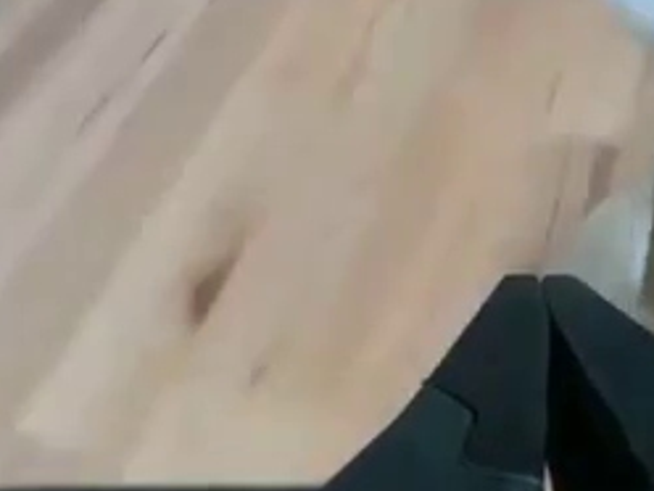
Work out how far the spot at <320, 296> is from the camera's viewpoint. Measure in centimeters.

33.1 centimeters

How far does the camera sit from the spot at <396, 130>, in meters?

0.372 meters

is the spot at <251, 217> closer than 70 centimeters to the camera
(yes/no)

yes

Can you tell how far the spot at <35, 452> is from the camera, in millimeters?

319 millimeters

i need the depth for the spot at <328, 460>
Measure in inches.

11.6 inches

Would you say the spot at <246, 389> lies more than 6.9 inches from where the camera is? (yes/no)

yes

